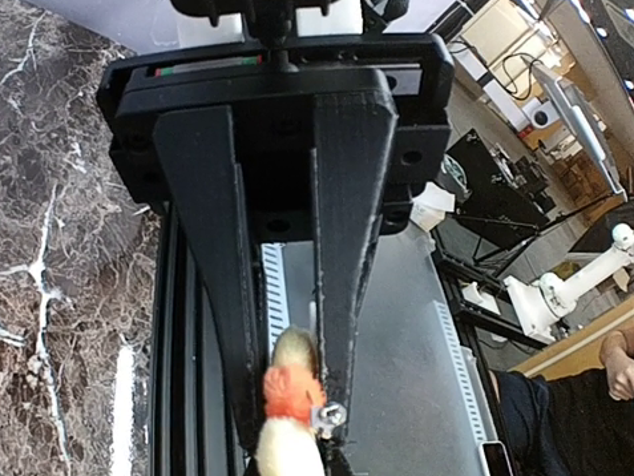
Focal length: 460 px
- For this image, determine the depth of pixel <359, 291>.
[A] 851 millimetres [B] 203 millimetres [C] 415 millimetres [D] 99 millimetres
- D
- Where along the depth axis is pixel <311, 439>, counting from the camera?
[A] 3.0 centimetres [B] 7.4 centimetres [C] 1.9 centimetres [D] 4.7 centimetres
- B
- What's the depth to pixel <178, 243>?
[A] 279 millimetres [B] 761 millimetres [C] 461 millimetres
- C
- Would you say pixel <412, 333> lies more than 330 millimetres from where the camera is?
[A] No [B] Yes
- B
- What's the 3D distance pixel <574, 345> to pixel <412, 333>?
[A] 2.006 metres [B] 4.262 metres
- A
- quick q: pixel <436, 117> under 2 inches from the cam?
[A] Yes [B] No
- B
